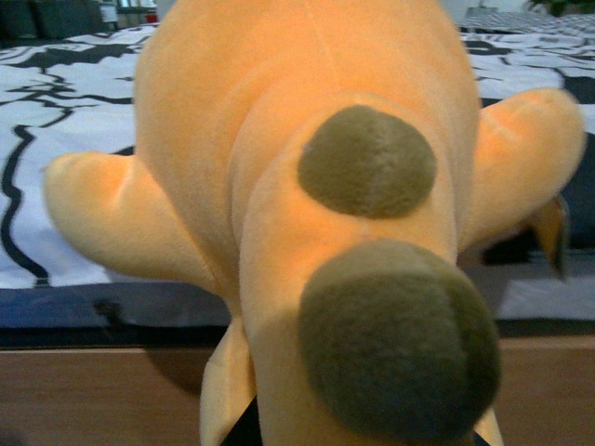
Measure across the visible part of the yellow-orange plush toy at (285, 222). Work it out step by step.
True size ~ 14.4 cm
Opposite edges: (55, 222), (516, 222)
Size in pixels = 516 - 55 = 461 px
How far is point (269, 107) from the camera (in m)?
0.078
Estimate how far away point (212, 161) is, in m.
0.088
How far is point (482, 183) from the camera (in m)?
0.112
